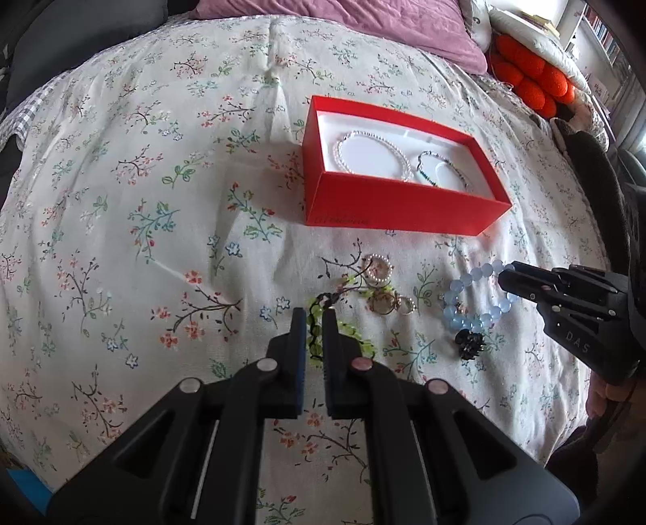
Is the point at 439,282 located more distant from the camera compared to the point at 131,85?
No
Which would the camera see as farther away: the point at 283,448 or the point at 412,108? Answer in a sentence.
The point at 412,108 is further.
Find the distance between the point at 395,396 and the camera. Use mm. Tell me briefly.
Roughly 62 mm from the viewpoint.
